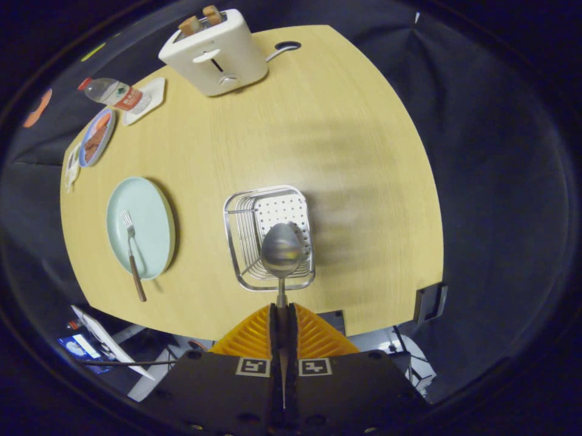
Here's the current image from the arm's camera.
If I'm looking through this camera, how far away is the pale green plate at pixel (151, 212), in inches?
11.3
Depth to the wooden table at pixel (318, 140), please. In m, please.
0.266
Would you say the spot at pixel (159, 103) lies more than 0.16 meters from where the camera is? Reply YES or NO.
YES
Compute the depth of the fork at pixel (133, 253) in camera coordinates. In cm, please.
29.5
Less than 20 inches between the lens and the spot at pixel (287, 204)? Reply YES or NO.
YES
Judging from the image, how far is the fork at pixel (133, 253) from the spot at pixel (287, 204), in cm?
33.6
